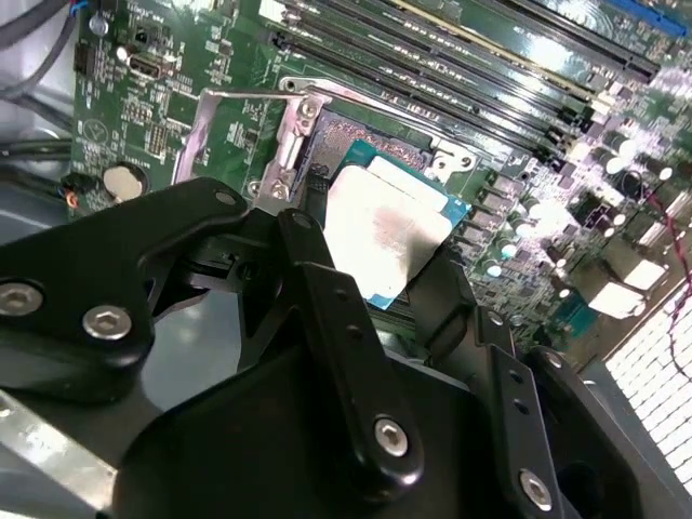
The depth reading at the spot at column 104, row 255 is 2.8 in.
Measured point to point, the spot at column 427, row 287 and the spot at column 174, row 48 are 6.2 in apart.
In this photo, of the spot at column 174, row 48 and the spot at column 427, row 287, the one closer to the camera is the spot at column 427, row 287.
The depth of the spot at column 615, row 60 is 7.3 in.
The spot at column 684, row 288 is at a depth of 8.1 in.
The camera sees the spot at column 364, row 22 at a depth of 7.2 in.
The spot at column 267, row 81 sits 7.9 in from the camera.
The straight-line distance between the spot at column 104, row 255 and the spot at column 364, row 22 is 6.2 in.
